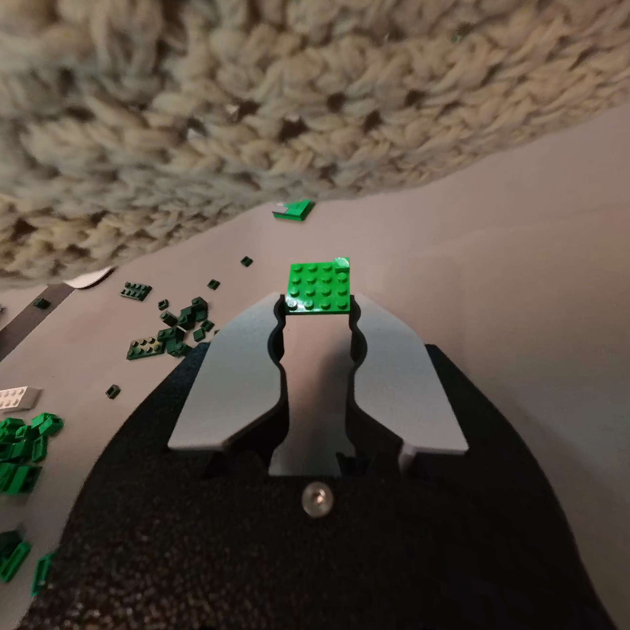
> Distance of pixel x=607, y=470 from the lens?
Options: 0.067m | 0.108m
0.108m
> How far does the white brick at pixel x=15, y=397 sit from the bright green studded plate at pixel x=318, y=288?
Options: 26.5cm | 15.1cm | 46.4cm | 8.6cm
26.5cm
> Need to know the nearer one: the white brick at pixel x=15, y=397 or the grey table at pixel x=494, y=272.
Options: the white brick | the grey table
the grey table
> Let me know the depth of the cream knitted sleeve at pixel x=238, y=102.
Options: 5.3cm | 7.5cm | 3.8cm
3.8cm
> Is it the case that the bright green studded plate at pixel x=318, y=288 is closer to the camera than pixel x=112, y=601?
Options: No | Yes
No
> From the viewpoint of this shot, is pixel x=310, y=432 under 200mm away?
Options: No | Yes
Yes
